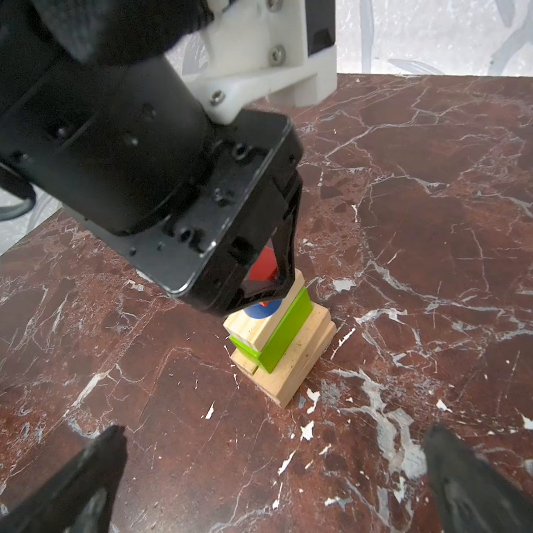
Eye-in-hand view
[INFO] the lime-green bar offset from the gripper tips along pointing direction: 4 inches
